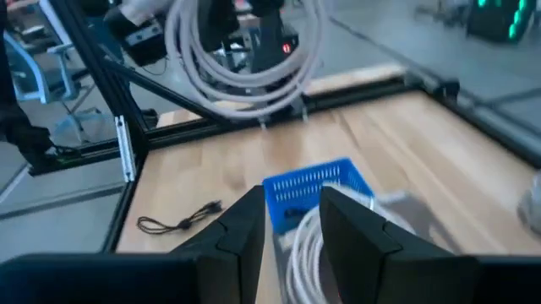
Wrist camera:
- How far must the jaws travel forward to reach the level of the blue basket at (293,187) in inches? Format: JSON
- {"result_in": 12.7}
